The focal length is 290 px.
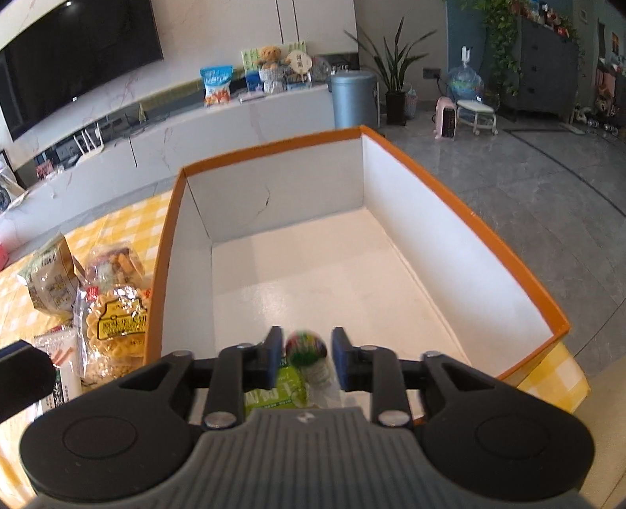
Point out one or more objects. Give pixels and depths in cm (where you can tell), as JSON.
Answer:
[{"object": "orange box", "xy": [460, 206], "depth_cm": 18.0}, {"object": "green bottle", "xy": [306, 349]}, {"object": "light green packet", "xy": [273, 395]}]

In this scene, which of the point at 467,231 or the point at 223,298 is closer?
the point at 467,231

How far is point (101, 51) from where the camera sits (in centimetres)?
100.2

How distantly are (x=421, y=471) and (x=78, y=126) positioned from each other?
6.866 ft

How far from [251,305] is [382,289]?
12.8cm

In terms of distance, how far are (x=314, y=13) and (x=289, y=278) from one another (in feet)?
5.765

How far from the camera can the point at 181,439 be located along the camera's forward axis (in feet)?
0.151

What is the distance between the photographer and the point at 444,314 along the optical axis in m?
0.236

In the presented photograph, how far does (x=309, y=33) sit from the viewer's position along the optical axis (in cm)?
139.3

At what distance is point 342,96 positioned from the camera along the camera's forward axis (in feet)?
4.378

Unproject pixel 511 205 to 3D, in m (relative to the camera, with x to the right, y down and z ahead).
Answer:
(0.794, -0.203, 0.986)

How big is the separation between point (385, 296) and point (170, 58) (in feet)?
5.699

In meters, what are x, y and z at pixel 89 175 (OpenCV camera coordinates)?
(-1.257, -0.456, 1.283)

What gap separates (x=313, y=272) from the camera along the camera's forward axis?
304 mm

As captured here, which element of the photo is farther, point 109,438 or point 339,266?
point 339,266

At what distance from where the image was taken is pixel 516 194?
1034 mm

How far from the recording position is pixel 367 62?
5.223ft
